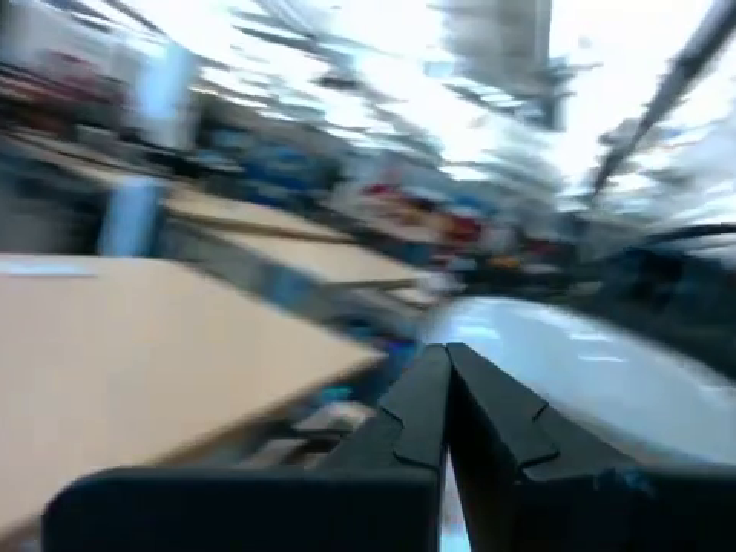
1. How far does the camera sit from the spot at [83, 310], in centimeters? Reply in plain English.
Looking through the camera, the spot at [83, 310] is about 94.2 centimeters away.
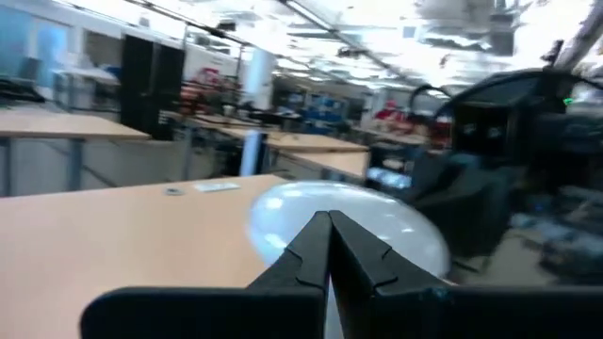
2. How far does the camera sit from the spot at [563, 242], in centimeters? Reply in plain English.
Looking through the camera, the spot at [563, 242] is about 18.1 centimeters away.
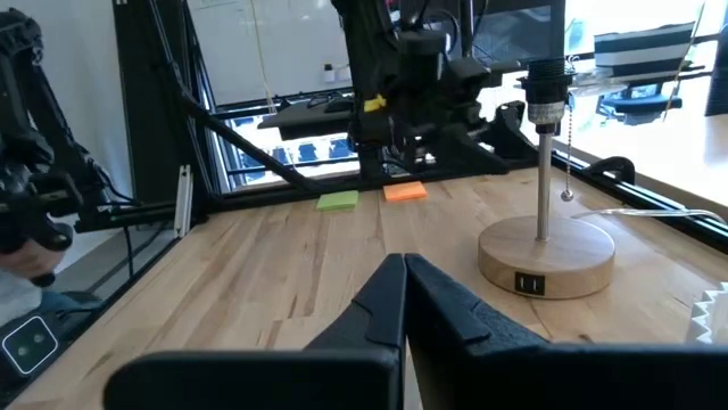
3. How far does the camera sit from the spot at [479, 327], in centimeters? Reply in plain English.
Looking through the camera, the spot at [479, 327] is about 6.3 centimeters away.
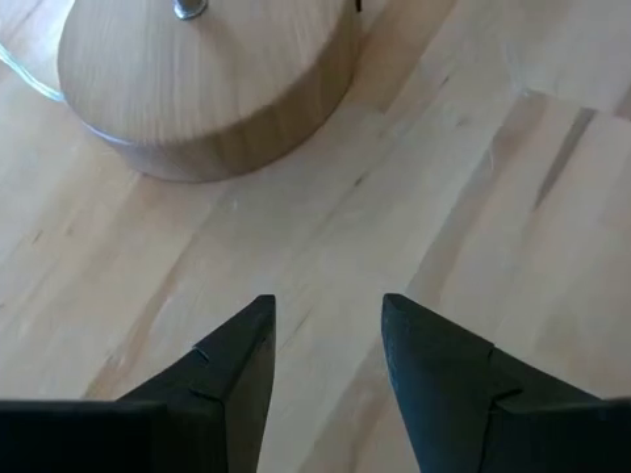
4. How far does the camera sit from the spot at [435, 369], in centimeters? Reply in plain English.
Looking through the camera, the spot at [435, 369] is about 7.6 centimeters away.
